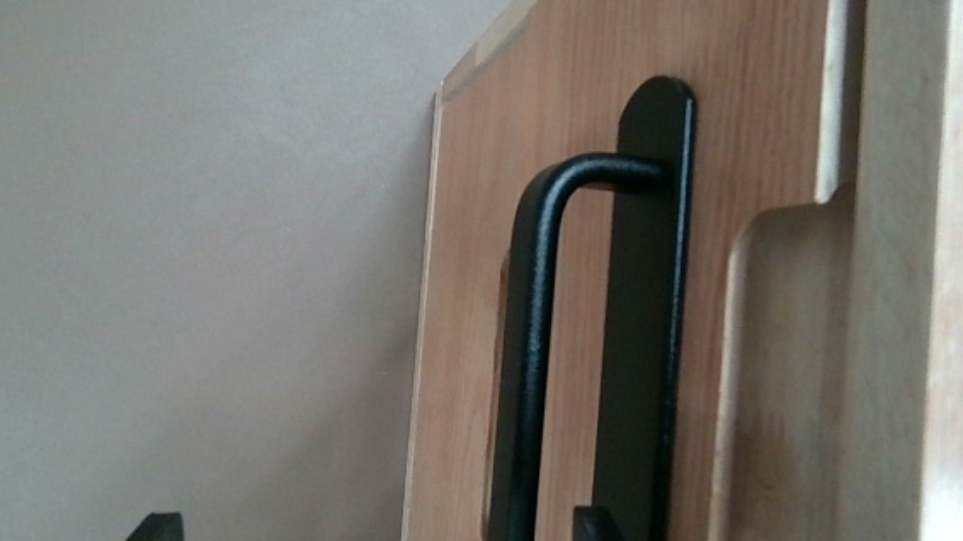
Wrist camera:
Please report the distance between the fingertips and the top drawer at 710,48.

approx. 126 millimeters

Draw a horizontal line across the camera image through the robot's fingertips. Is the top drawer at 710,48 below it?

no

